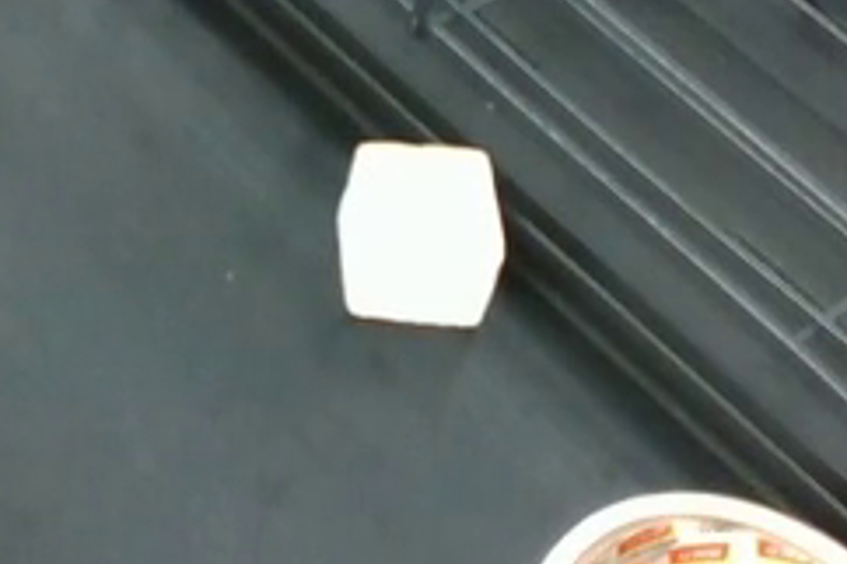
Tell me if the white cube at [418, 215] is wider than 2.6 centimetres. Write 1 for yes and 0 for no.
1
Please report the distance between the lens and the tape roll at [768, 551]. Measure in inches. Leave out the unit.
19.5
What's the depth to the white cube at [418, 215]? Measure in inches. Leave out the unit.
20.4
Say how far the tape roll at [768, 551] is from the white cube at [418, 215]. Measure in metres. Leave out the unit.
0.115
